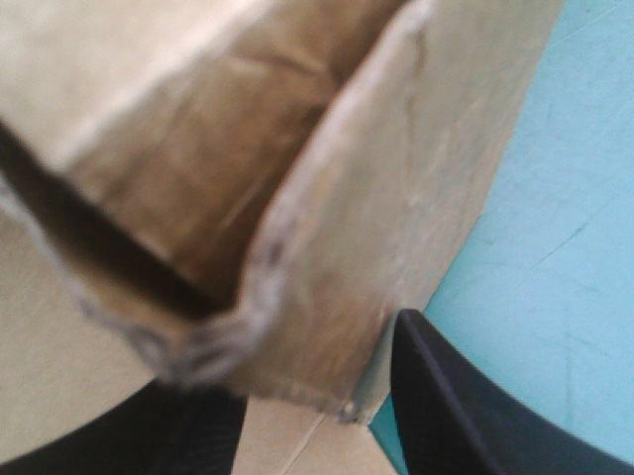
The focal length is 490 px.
Between point (82, 359) and point (588, 401), what's closest to the camera? Point (588, 401)
How much distance separates the camera from point (238, 431)? 10.9 centimetres
I'm trying to tell which is farther from the camera, point (108, 453) or point (555, 195). Point (555, 195)
Where along the depth axis is point (558, 156), counting from the camera? 21.5 centimetres
Estimate how far from the lens point (547, 174) is. 21.5 centimetres
Estimate, in the real 3D scene, the distance from point (238, 431) to point (82, 359). 16.5 centimetres
